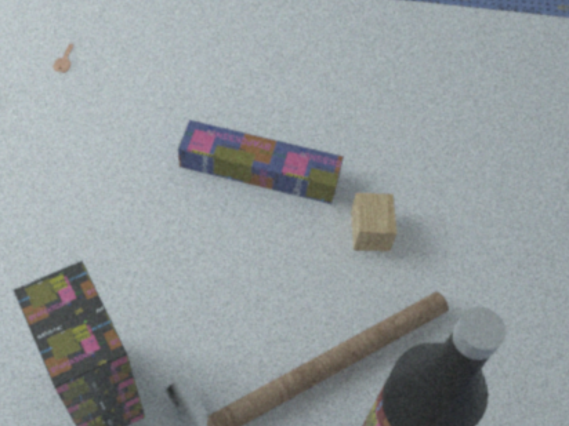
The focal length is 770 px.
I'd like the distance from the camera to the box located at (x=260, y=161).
88.2cm
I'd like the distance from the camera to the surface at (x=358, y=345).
78.3cm
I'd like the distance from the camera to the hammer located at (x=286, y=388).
75.4cm
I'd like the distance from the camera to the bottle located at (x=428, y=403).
56.1cm
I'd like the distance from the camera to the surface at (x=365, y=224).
84.3cm
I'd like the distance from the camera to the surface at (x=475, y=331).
49.7cm
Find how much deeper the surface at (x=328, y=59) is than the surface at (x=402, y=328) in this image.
22.5cm
